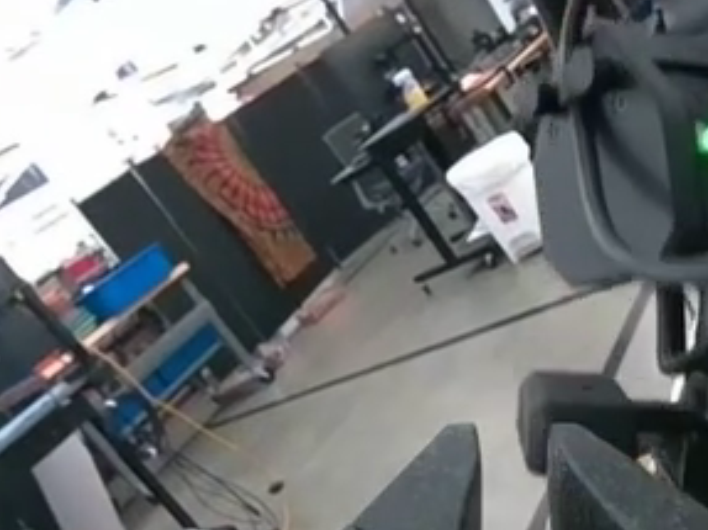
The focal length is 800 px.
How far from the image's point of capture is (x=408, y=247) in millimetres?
6028

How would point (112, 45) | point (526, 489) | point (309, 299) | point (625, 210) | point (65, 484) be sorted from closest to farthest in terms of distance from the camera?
point (625, 210)
point (526, 489)
point (65, 484)
point (112, 45)
point (309, 299)

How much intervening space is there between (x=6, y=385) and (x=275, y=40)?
10.806ft

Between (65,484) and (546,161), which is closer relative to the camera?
(546,161)

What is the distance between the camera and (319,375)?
484.3cm

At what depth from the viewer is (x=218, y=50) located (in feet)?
18.324

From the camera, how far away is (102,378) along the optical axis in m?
3.152

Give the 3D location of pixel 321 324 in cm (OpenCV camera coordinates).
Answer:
(-22.1, 44.5, 596.9)

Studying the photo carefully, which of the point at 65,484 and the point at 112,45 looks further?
the point at 112,45

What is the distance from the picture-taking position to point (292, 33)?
5.579 m

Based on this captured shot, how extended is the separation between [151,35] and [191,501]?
3063mm

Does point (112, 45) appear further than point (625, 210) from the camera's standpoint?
Yes

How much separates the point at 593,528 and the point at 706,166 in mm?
174

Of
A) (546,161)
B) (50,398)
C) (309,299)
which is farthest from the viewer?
(309,299)

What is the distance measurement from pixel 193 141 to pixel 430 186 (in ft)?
5.706

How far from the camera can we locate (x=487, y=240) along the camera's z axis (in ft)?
15.369

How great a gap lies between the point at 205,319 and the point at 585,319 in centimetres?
297.8

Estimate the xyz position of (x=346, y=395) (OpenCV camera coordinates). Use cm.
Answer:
(-3.0, 69.4, 422.3)

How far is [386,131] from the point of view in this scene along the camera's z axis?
4499mm

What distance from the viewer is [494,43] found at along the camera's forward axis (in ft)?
17.394

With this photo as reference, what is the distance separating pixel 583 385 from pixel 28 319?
10.228ft

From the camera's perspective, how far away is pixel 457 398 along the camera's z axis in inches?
130.47

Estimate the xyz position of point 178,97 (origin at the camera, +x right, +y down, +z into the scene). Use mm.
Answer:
(-1153, -1114, 5597)
